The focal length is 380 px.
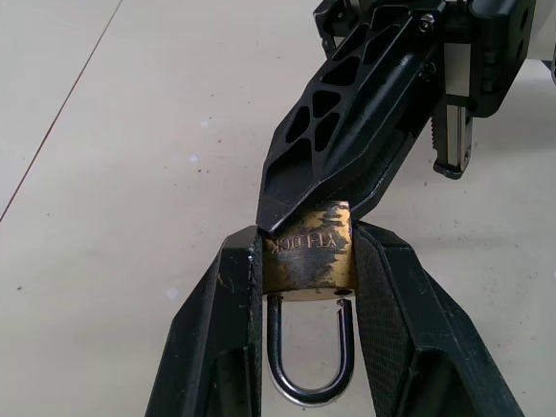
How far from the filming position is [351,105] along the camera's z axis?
98mm

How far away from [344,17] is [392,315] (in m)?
0.11

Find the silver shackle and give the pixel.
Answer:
(306, 362)

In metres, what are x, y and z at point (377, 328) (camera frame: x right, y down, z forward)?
(0.020, 0.024, 0.075)

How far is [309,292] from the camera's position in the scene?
93mm

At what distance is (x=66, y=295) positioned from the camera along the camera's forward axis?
0.542 ft

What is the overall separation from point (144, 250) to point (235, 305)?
129 millimetres

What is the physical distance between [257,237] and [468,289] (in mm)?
124

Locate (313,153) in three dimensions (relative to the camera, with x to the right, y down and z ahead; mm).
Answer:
(9, -14, 99)

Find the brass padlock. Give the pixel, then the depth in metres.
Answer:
(306,257), 0.092 metres

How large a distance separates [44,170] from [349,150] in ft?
0.63

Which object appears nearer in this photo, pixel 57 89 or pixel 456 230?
pixel 456 230

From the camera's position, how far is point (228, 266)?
0.240 feet

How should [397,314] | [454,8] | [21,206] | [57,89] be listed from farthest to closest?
1. [57,89]
2. [21,206]
3. [454,8]
4. [397,314]

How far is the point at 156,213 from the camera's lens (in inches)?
7.66

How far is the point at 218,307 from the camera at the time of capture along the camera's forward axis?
65 millimetres

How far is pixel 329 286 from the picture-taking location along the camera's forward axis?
0.295 ft

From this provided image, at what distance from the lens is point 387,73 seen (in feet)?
0.34
